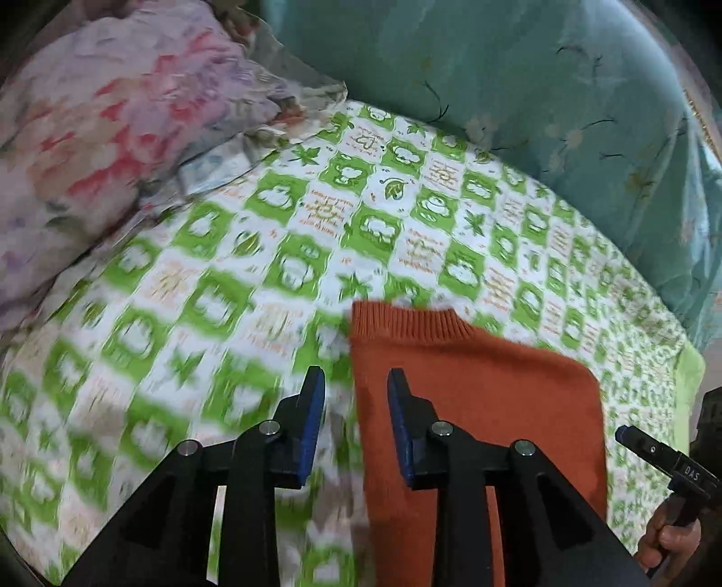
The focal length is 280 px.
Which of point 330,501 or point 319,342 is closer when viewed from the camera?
point 330,501

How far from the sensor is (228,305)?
6.25 inches

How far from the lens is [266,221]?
0.187 meters

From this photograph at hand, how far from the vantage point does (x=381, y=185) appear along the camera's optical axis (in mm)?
217

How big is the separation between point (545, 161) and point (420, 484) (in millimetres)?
341

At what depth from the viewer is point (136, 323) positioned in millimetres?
131

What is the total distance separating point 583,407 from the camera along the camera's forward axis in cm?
16.5

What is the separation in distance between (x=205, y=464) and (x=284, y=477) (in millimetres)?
25

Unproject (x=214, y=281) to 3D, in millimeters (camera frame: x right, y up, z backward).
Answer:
(-92, 13, -162)

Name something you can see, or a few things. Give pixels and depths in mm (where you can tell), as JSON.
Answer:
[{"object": "green-and-white patterned bedsheet", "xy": [280, 253], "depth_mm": 182}, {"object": "teal quilt", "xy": [519, 77]}, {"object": "folded rust-orange knit garment", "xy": [479, 407], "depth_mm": 155}]

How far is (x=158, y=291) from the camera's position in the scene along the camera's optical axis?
0.146m

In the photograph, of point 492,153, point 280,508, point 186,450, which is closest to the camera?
point 186,450

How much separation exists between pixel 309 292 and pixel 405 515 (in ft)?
0.479

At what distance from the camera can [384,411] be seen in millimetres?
137

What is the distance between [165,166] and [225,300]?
0.125m

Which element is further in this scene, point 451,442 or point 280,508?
point 280,508

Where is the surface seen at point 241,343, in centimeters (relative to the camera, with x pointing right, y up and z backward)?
(-6.7, -2.4, -15.2)

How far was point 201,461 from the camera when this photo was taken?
0.201 ft
